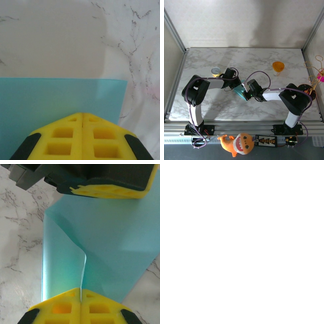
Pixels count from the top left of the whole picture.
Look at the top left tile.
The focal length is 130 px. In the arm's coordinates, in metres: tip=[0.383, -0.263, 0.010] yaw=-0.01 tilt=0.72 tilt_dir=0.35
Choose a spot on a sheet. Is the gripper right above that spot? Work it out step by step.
Sheet: pixel (48, 100)
Spot straight below the gripper: (82, 120)
Offset right in the picture: about -0.025 m
Offset up in the picture: about 0.023 m
Picture right, in the arm's axes = (cos(yaw), sin(yaw)) = (cos(-0.01), sin(-0.01)) = (1.000, -0.010)
Picture up, in the arm's axes = (-sin(yaw), cos(yaw)) = (0.010, 1.000)
Move = offset right * picture right + offset up * picture up = -0.025 * (1.000, -0.010) + 0.023 * (0.010, 1.000) = (-0.025, 0.023) m
New position = tip + move = (0.383, -0.263) + (-0.025, 0.023) = (0.358, -0.240) m
Distance to move = sqrt((-0.025)^2 + 0.023^2) = 0.034 m
Lined up (within 0.02 m)? 0.034 >= 0.02, so no
